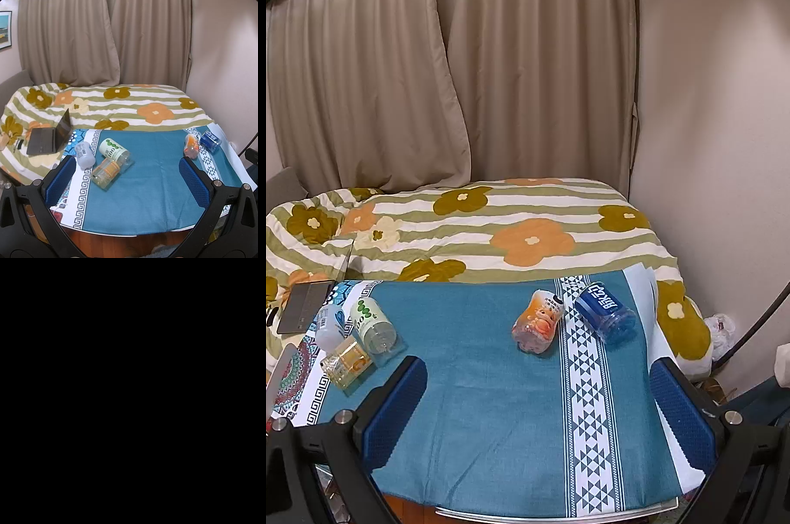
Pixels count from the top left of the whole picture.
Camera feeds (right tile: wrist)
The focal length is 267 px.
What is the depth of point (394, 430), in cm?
7.4
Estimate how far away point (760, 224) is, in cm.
55.1
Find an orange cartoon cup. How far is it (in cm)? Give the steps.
Pixel: (538, 320)
Opposite edges: (522, 350), (555, 295)
Apparent size = √((555 − 522)² + (350 − 295)²) = 64 px
Real size ≈ 9.7 cm
Depth = focal length × real size / apparent size = 267 × 9.7 / 64 = 40.5 cm
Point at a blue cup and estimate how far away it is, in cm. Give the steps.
Pixel: (605, 312)
Opposite edges: (593, 331), (619, 301)
Apparent size = √((619 − 593)² + (331 − 301)²) = 40 px
Real size ≈ 6.0 cm
Depth = focal length × real size / apparent size = 267 × 6.0 / 40 = 40.0 cm
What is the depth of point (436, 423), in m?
0.312
